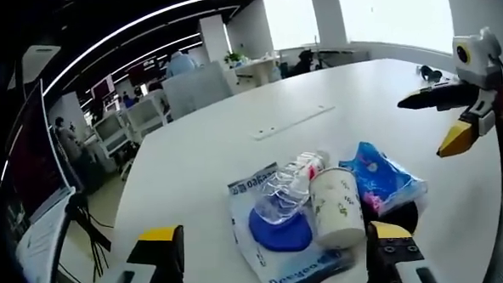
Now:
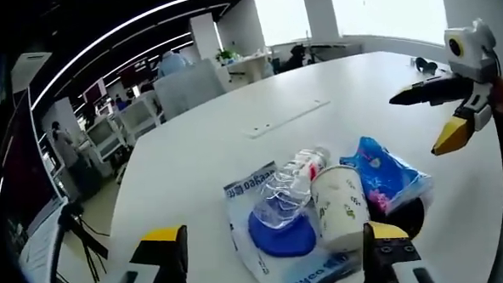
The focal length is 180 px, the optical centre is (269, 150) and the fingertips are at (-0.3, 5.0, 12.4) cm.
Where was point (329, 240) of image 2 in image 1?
[322, 236]
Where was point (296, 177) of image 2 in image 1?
[296, 177]
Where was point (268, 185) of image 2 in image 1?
[270, 183]
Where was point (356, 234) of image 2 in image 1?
[347, 232]
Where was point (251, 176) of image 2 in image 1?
[253, 175]
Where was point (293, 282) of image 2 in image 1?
[288, 275]
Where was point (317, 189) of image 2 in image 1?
[314, 189]
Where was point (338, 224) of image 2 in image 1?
[331, 221]
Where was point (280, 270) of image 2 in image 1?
[277, 264]
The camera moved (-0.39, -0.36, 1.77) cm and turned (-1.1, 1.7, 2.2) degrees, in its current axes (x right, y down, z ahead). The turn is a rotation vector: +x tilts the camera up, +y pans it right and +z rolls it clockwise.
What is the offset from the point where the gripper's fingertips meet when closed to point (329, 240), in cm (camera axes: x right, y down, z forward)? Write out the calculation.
In image 1: (322, 236)
Lens distortion: too large to triangulate
Depth by eye: about 14.9 cm
Right of the camera: about 5.7 cm
Down from the camera: about 8.4 cm
From the fingertips = (right, down, depth) - fingertips = (5.7, 8.4, 14.9) - (-0.3, 5.0, 12.4) = (6.0, 3.4, 2.5) cm
Between the fingers? no
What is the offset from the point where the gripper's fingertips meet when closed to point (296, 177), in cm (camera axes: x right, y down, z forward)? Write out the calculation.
In image 1: (296, 177)
Lens distortion: small
Without the rotation = (296, 177) rotated by (1.1, -1.7, -2.2) degrees = (291, 172)
Shift in x = 291 - 296 = -5 px, too small to triangulate
Depth by eye: about 22.6 cm
Right of the camera = (x - centre x) * depth / focal length = (296 - 269) * 22.6 / 180 = 3.4 cm
Down from the camera = (y - centre y) * depth / focal length = (177 - 150) * 22.6 / 180 = 3.4 cm
From the fingertips = (right, down, depth) - fingertips = (3.4, 3.4, 22.6) - (-0.3, 5.0, 12.4) = (3.7, -1.6, 10.2) cm
Between the fingers? no
